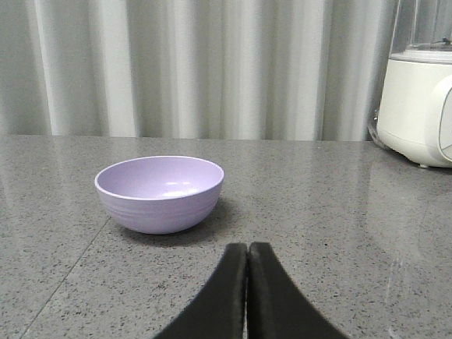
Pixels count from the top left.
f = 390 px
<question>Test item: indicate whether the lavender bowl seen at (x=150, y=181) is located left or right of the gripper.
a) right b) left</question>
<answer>b) left</answer>
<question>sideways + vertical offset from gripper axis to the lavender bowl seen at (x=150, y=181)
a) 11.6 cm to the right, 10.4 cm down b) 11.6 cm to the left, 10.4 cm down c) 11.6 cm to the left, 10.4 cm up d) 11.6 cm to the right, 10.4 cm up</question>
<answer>b) 11.6 cm to the left, 10.4 cm down</answer>
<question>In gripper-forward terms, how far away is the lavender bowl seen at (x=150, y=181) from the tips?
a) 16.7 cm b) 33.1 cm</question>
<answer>b) 33.1 cm</answer>
